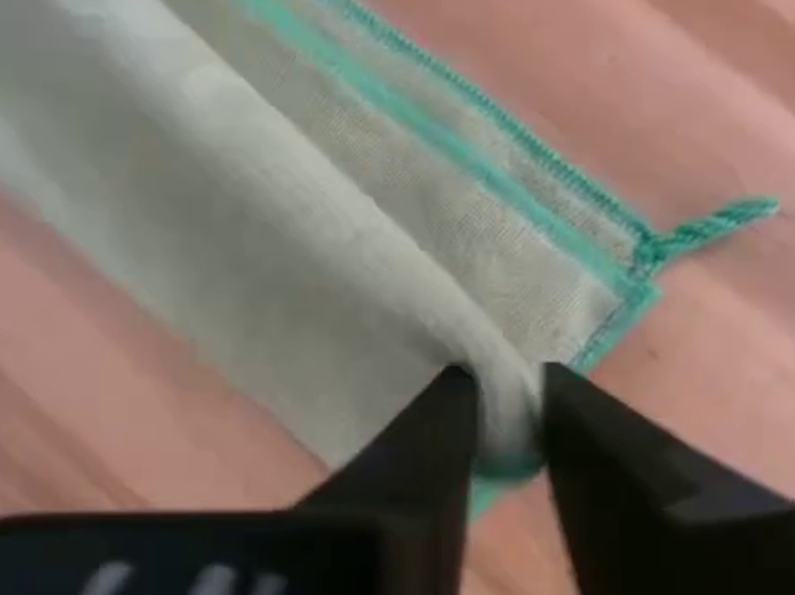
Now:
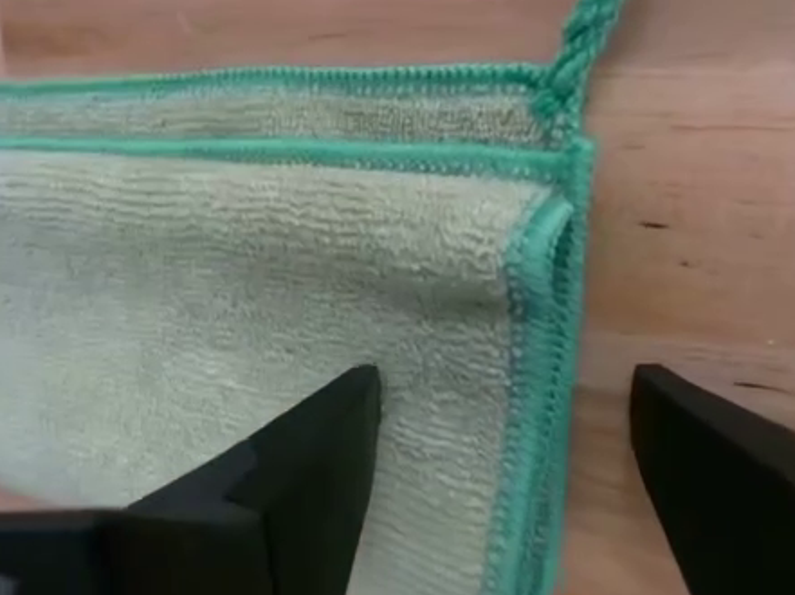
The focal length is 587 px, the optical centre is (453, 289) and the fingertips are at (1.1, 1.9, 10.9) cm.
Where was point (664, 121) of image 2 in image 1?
[693, 303]
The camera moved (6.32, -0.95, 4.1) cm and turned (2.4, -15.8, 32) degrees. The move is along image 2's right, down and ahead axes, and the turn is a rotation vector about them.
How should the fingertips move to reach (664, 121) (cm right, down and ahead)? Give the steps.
In image 1: (693, 303)
Lens distortion: small
With the camera's turn undone = (693, 303) rotated by (-2.4, 15.8, -32) degrees = (873, 131)
Disparity in x = 873 − 664 = 209 px
Pixels from centre = 873 − 453 = 420 px
Depth = (focal length × move right − pixels from centre × move ahead) ÷ disparity = (587 × 6.32 − 420 × 4.1) ÷ 209 = (3709.84 − 1722) ÷ 209 = 1987.84 ÷ 209 = 9.5 cm
Right of the camera = (x − centre x) × depth ÷ focal length = (664 − 453) × 9.5 ÷ 587 = 3.4 cm
Down from the camera = (y − centre y) × depth ÷ focal length = (121 − 289) × 9.5 ÷ 587 = -2.7 cm
Offset = (right, down, depth) − fingertips = (3.4, -2.7, 9.5) − (1.1, 1.9, 10.9) = (2.3, -4.6, -1.4) cm
Between the fingers? no
